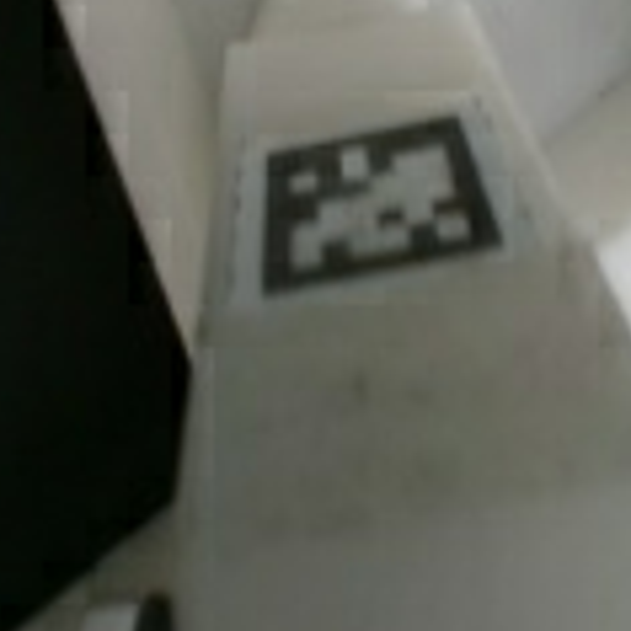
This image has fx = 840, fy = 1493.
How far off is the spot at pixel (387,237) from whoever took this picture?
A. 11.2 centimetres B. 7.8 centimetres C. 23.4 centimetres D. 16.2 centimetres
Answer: B
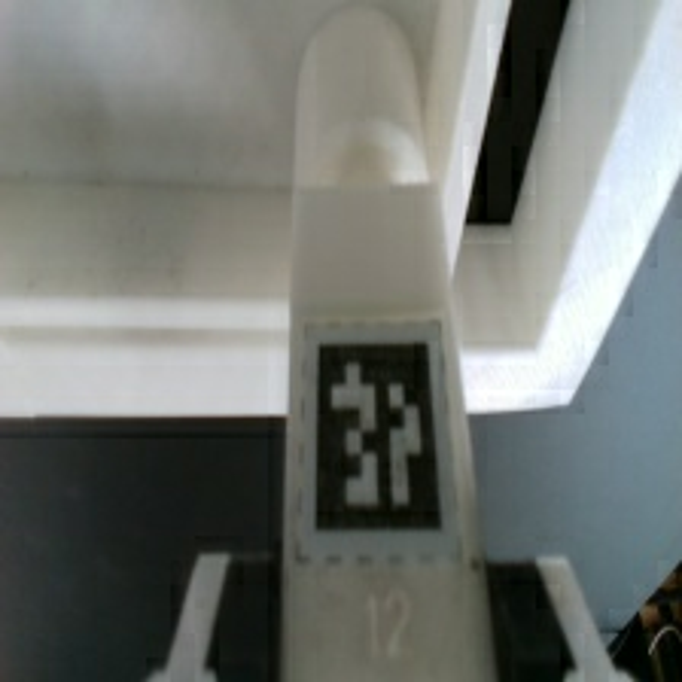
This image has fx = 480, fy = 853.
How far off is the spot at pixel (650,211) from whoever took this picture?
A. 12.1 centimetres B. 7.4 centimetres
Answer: A
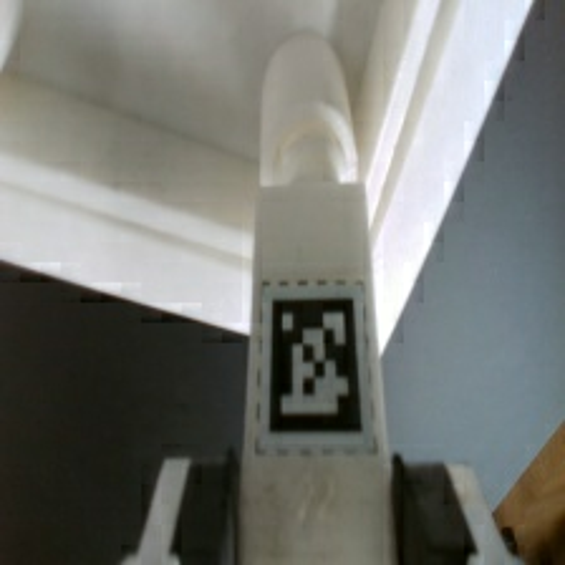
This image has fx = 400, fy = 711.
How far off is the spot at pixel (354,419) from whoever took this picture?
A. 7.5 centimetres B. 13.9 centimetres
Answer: A
